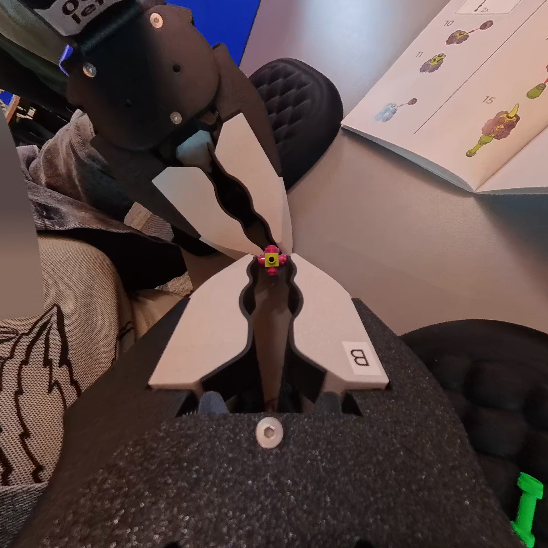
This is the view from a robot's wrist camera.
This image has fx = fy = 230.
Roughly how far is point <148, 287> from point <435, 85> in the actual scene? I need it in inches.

~11.2 in

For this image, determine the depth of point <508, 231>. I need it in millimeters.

107 mm from the camera.

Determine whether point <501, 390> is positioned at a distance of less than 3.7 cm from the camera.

nope

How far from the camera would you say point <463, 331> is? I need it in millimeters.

95 mm.

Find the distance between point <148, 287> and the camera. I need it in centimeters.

Depth: 24.8 cm.

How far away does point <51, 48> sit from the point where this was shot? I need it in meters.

About 0.517 m from the camera.

